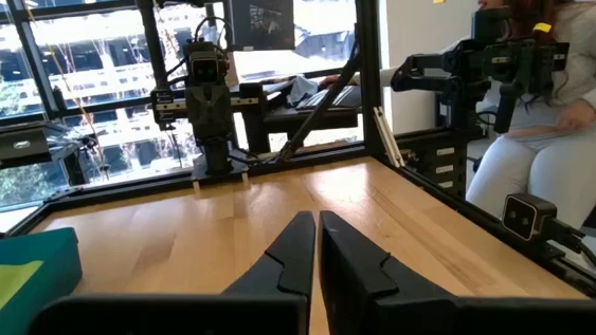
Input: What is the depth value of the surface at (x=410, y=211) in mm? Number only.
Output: 518
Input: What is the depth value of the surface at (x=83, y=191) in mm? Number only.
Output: 770
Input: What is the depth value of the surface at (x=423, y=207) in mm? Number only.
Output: 528
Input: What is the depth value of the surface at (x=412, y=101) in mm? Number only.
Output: 2732
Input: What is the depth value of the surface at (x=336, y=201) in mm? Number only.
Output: 589
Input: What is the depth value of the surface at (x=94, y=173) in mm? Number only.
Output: 2258
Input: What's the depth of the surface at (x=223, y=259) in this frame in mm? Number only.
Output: 455
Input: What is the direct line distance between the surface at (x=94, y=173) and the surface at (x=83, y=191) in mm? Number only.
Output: 1728
